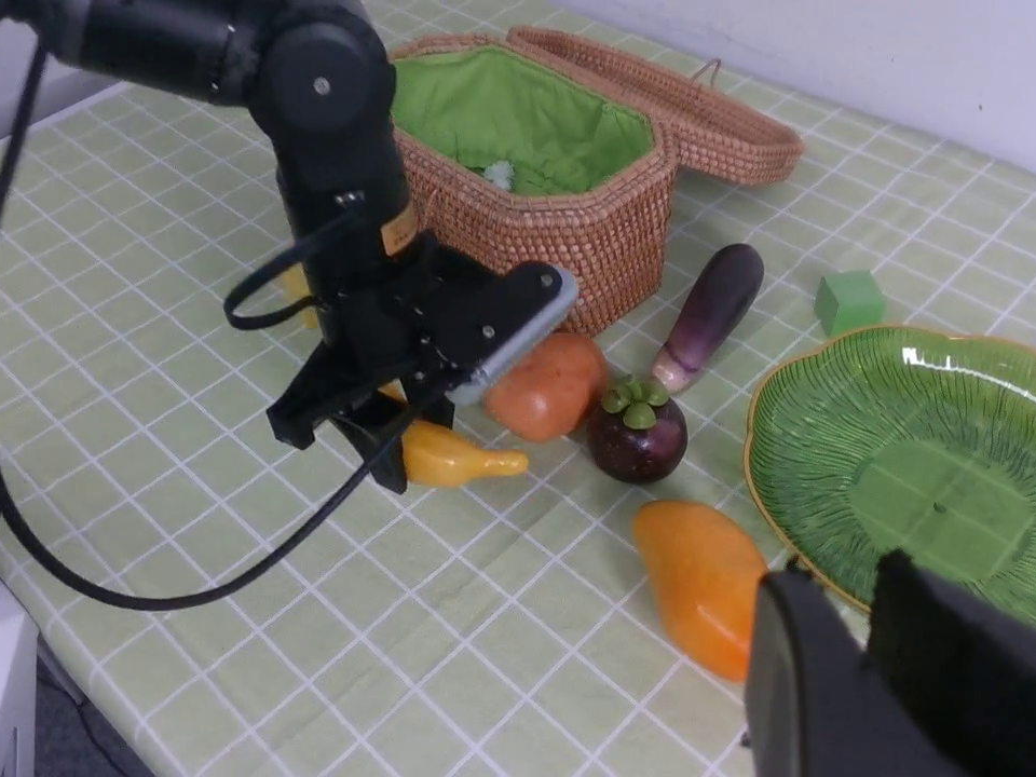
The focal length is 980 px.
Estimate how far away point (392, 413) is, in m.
0.50
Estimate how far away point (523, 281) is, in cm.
46.4
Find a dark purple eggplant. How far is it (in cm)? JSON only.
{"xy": [727, 284], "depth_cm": 71.3}
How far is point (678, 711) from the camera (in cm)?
53.4
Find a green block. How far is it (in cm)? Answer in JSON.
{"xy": [848, 309], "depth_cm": 70.5}
